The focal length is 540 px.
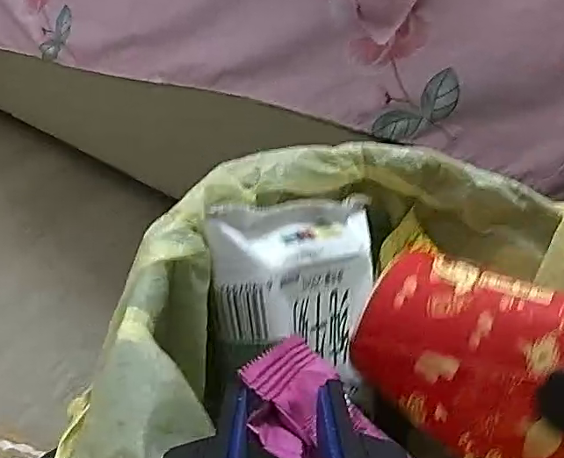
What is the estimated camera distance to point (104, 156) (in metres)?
0.919

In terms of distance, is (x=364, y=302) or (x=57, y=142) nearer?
(x=364, y=302)

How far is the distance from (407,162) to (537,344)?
0.100 m

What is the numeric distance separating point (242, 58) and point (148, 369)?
60.9cm

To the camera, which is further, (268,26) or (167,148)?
(167,148)

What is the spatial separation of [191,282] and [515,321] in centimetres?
9.5

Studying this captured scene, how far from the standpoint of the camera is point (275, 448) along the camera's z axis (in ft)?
0.398

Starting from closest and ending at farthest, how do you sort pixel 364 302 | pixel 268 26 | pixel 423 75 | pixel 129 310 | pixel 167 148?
pixel 129 310 < pixel 364 302 < pixel 423 75 < pixel 268 26 < pixel 167 148

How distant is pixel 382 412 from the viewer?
6.83 inches

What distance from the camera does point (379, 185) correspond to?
21.7 cm

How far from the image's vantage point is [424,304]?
162 mm

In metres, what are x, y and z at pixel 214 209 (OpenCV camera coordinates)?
(-0.020, -0.006, 0.162)

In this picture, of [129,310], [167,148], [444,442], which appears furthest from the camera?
[167,148]

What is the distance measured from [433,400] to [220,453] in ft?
0.284

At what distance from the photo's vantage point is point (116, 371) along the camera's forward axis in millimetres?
118

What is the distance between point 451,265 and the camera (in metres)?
0.168

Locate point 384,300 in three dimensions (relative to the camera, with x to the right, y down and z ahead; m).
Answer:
(0.033, 0.022, 0.169)

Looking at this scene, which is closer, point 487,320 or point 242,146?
point 487,320

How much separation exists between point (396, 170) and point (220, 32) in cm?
52.3

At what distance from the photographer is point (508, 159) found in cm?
57.1

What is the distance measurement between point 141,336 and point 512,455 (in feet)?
0.353

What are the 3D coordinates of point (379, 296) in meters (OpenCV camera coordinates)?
(0.031, 0.021, 0.170)

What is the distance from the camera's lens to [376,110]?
0.619 m
